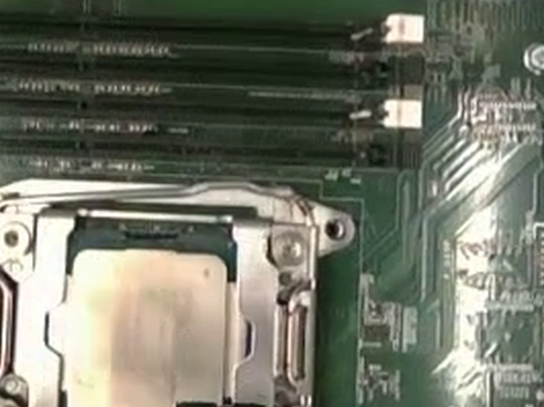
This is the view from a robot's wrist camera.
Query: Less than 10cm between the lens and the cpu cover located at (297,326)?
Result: No
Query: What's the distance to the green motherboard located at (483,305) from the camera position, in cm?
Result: 22cm
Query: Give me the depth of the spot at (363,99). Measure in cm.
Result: 21cm
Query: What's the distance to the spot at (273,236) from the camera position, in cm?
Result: 21cm
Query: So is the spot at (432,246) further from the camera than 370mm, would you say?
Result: No
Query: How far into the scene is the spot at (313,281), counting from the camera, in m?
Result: 0.21m
